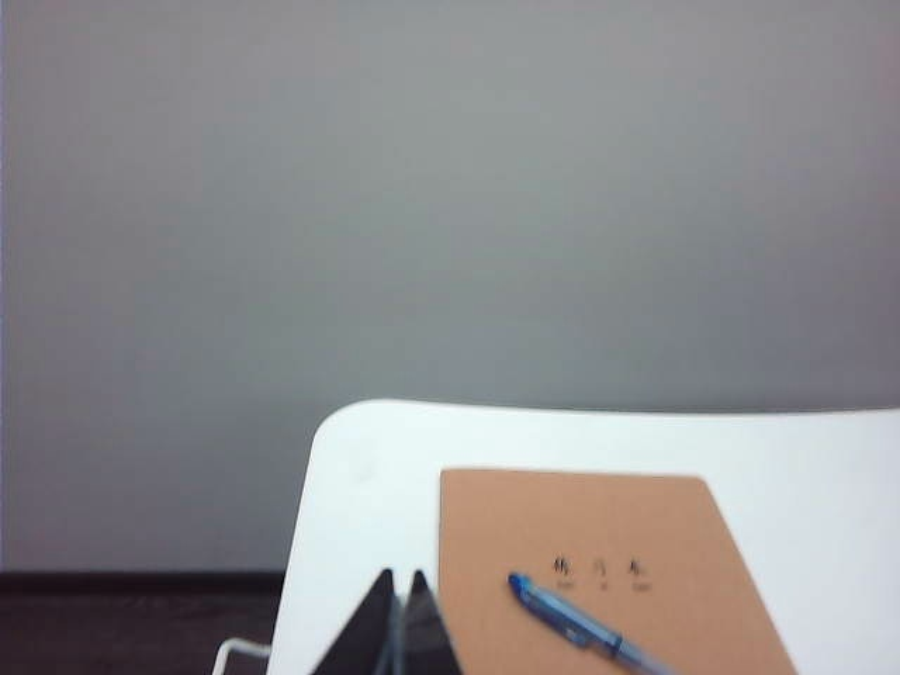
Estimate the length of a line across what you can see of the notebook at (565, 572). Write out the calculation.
True size ≈ 17.9 cm
Endpoints: (439, 572), (748, 572)
Apparent size = 748 − 439 = 309 px
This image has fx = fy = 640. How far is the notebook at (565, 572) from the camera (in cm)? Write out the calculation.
Distance from the camera = focal length × true size ÷ apparent size = 640 × 17.9 ÷ 309 = 37.1 cm
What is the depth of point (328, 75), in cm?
68.0
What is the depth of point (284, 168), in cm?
73.2
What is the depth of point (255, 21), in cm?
65.1
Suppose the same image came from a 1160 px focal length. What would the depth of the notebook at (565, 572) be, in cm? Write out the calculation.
Distance from the camera = focal length × true size ÷ apparent size = 1160 × 17.9 ÷ 309 = 67.2 cm
